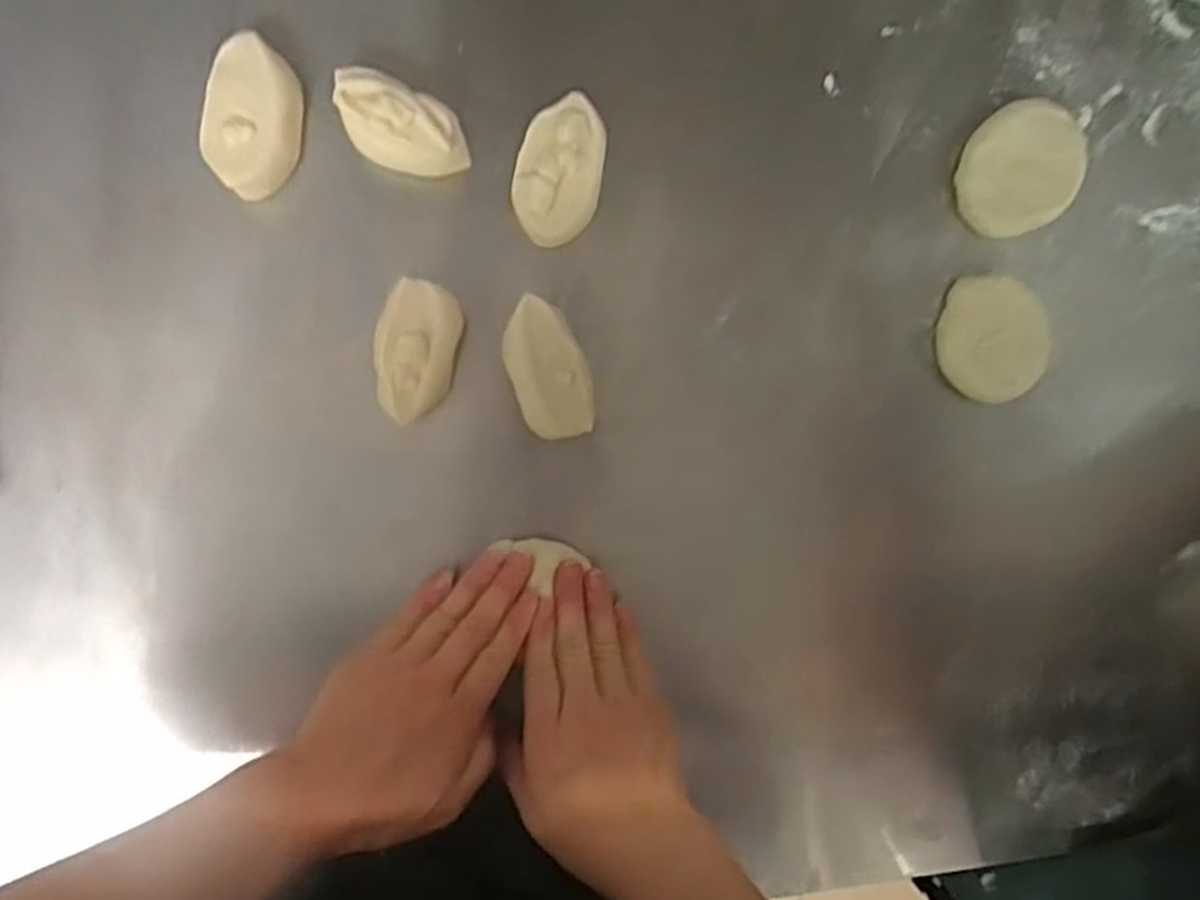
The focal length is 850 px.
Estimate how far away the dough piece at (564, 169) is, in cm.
44.9
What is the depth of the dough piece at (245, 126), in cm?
43.2
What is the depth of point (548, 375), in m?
0.45
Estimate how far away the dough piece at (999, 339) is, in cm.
49.1
